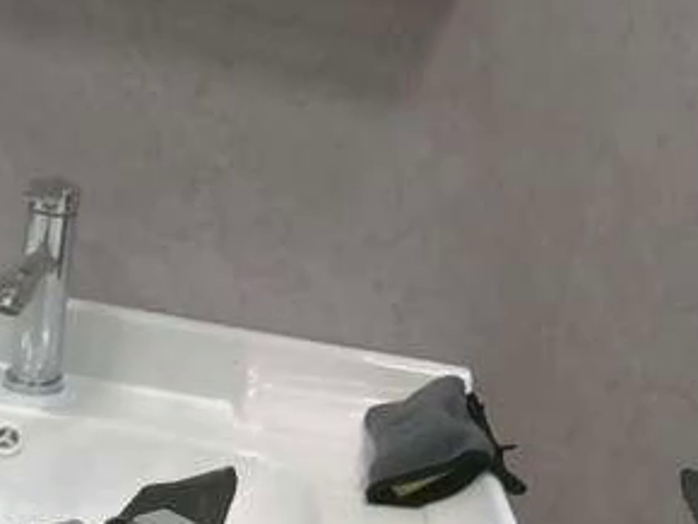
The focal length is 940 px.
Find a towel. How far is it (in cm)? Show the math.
Pixel: (432, 445)
Edges: (364, 451), (493, 433)
Size in the image = sqrt((493 - 364)^2 + (451 - 433)^2) = 130 px
Real size ≈ 10.9 cm
Depth = focal length * real size / size in the image = 940 * 10.9 / 130 = 78.8 cm
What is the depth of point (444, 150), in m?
0.894
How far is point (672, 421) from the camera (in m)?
0.975
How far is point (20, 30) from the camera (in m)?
0.835
